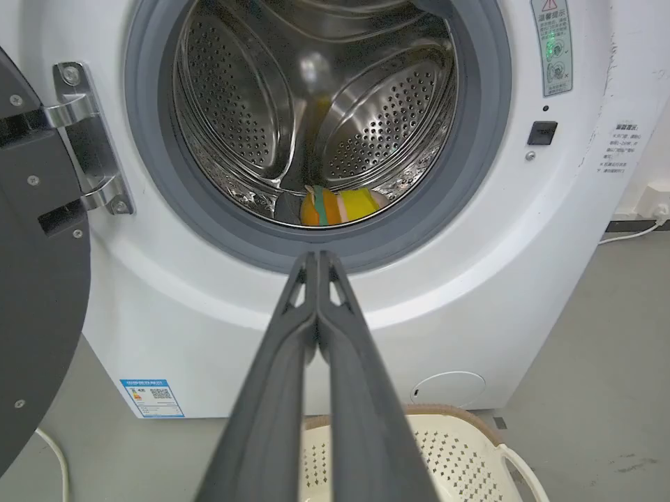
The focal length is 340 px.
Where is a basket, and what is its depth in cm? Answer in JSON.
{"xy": [466, 454], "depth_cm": 44.2}
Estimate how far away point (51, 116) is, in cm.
25.9
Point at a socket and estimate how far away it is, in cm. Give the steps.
Pixel: (661, 192)
Opposite edges: (651, 218), (669, 182)
Apparent span = sqrt((669 - 651)^2 + (218 - 182)^2) = 40 px
True span: about 10.9 cm
Distance = focal length * true span / apparent span = 340 * 10.9 / 40 = 92.7 cm
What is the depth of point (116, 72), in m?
0.278
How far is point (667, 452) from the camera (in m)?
0.515
